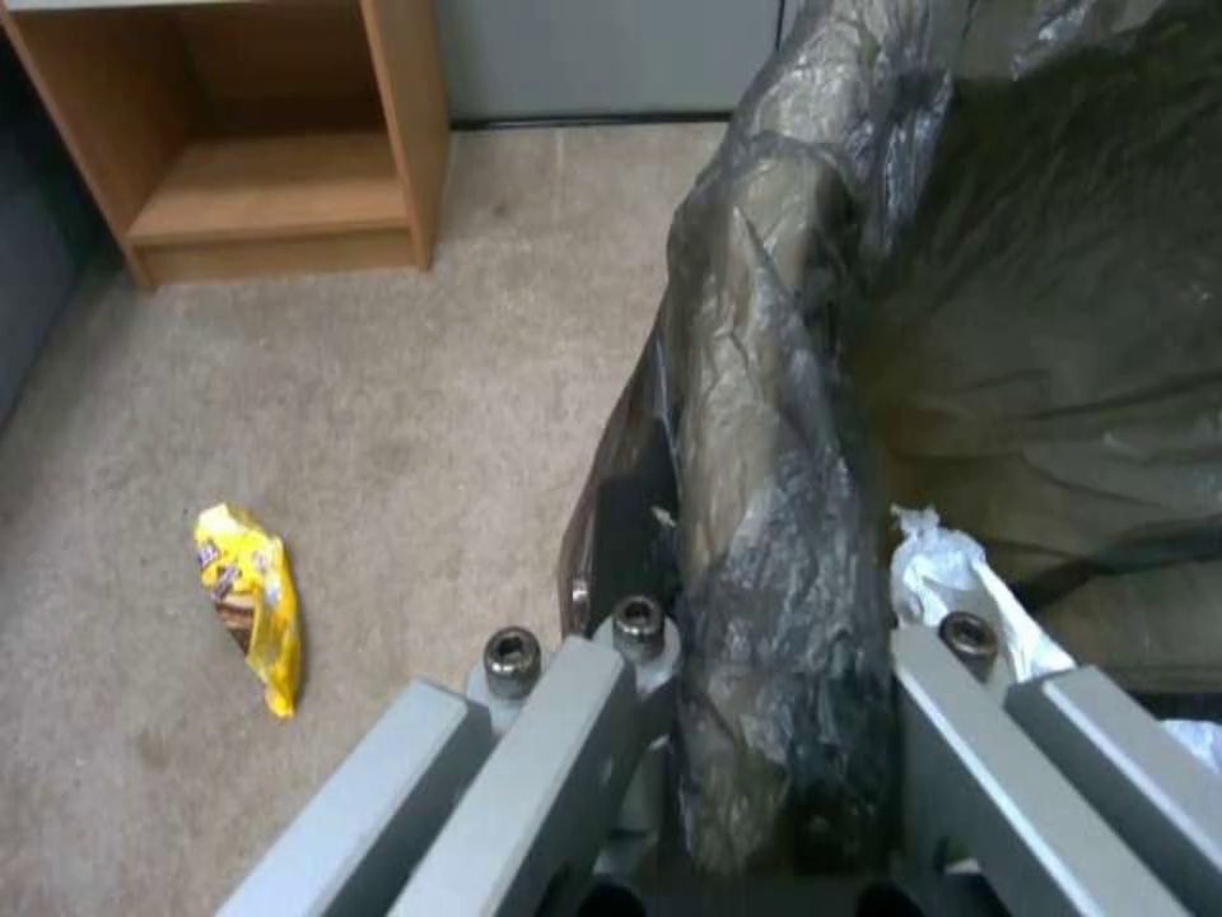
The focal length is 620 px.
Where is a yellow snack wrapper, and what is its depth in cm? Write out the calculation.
Location: (243, 562)
Edges: (222, 618), (296, 600)
Span in the image = √((296 - 222)² + (618 - 600)²) = 76 px
Actual span ≈ 7.2 cm
Depth = focal length × actual span / span in the image = 620 × 7.2 / 76 = 58.7 cm
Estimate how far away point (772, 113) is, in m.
0.135
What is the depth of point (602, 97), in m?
1.060
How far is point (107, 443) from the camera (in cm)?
72.0
